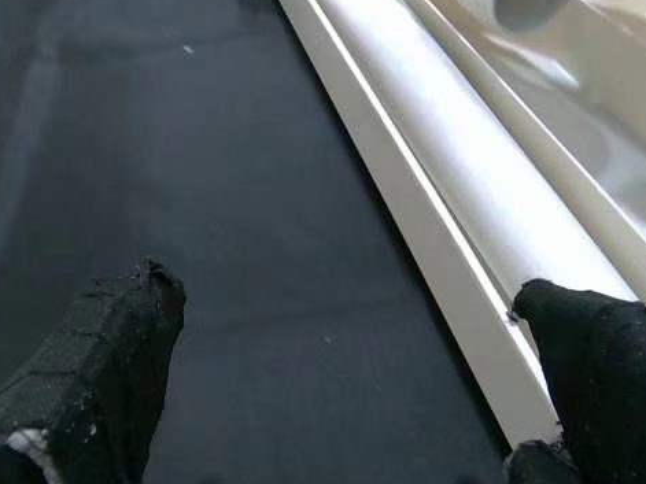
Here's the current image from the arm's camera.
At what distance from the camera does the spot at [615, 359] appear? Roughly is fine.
0.08 meters.

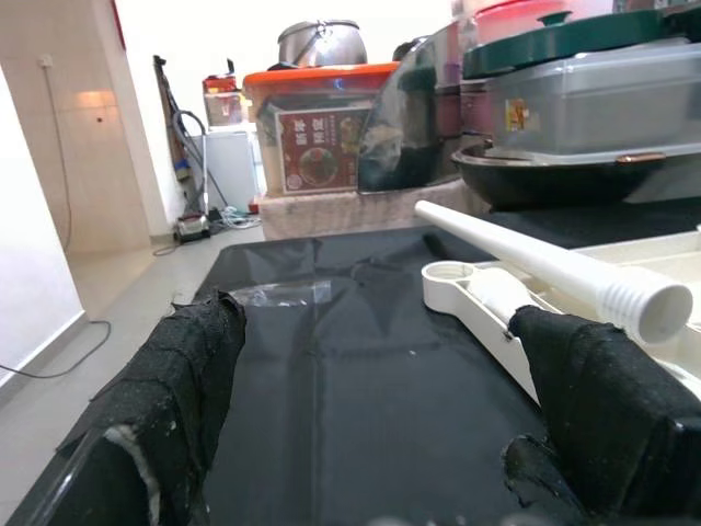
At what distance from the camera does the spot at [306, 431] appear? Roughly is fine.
0.31 meters.

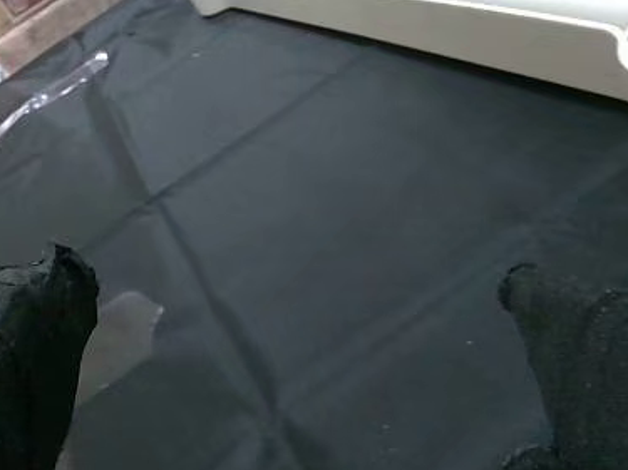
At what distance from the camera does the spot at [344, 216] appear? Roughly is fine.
0.31 meters.

